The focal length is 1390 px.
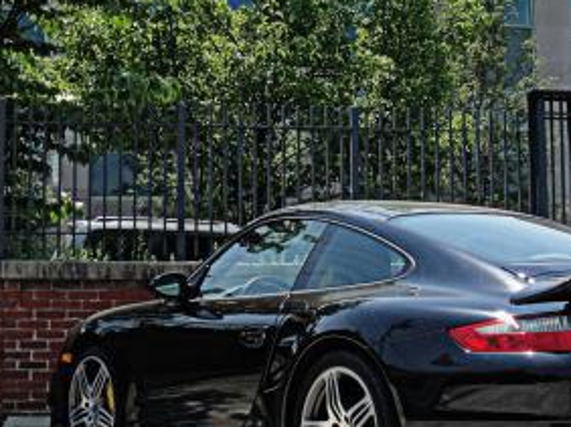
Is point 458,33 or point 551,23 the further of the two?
point 551,23

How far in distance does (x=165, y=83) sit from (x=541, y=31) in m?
32.9

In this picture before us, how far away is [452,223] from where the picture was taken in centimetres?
667

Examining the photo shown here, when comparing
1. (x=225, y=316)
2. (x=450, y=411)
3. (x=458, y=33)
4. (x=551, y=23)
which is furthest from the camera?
(x=551, y=23)

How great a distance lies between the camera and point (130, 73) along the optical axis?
12434 mm

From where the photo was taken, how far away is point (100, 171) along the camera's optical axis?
38.8 feet

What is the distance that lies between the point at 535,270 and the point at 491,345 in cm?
49

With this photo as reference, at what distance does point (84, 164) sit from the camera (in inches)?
454

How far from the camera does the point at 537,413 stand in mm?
5458

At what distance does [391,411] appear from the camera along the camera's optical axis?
5.81 metres

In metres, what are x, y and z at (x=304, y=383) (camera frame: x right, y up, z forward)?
(0.09, -0.77, 6.35)

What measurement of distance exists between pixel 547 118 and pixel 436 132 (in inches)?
44.6

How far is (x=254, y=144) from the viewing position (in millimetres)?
11789

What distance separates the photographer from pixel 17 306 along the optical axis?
10.9 meters

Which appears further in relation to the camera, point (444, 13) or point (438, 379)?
point (444, 13)

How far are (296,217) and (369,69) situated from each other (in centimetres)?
1655

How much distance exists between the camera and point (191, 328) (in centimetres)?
731

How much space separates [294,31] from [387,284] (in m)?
17.8

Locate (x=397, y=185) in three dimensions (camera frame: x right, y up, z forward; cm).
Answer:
(98, 25, 1219)

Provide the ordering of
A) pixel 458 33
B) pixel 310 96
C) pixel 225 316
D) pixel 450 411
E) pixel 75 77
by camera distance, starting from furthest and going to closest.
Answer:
pixel 458 33
pixel 310 96
pixel 75 77
pixel 225 316
pixel 450 411

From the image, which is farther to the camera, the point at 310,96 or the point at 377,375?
the point at 310,96

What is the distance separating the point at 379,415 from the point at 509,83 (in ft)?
96.4

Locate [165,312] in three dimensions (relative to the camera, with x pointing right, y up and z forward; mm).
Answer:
(-661, -543, 7652)
